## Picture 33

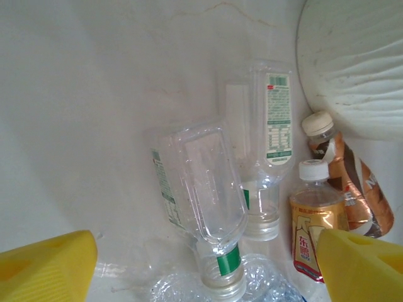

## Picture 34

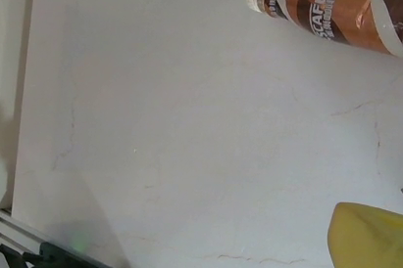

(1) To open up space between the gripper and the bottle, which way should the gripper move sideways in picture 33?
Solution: left
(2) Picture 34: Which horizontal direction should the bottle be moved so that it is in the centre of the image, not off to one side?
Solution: left
